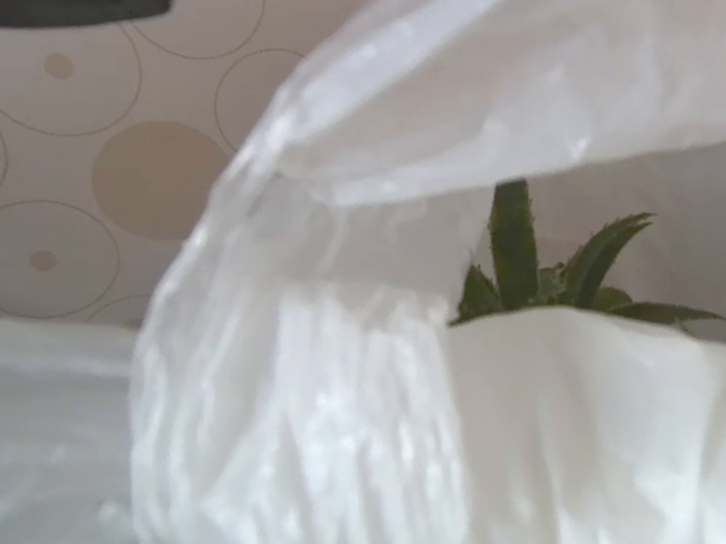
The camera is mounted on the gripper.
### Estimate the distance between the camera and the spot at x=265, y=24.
Approx. 60.8 centimeters.

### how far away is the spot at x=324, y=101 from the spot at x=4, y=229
Approx. 64.1 centimeters.

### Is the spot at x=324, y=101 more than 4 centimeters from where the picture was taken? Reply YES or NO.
YES.

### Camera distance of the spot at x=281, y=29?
Approx. 61.3 centimeters.

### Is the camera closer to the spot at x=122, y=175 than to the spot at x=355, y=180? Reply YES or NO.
NO.

